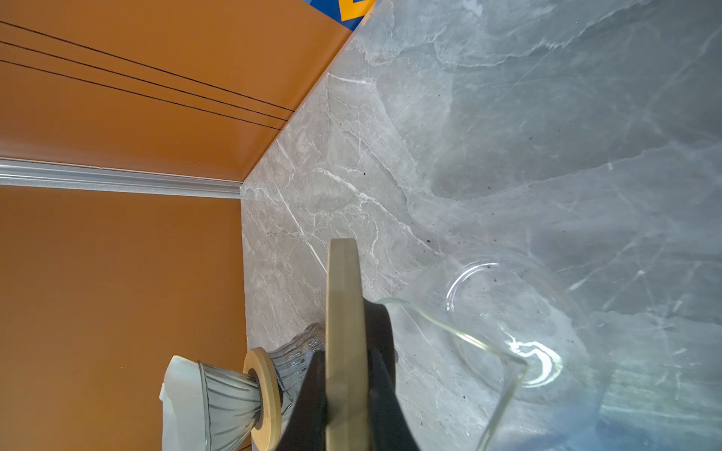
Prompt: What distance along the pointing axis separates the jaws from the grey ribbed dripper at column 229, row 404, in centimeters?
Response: 8.7 centimeters

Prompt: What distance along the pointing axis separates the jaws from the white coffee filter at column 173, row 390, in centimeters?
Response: 8.6 centimeters

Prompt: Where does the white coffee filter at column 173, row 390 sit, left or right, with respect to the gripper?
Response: left

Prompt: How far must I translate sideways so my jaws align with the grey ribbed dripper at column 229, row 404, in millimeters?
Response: left 121 millimeters

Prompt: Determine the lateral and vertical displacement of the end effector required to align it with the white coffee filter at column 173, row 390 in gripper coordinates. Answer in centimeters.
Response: left 16.8 centimeters, down 15.7 centimeters

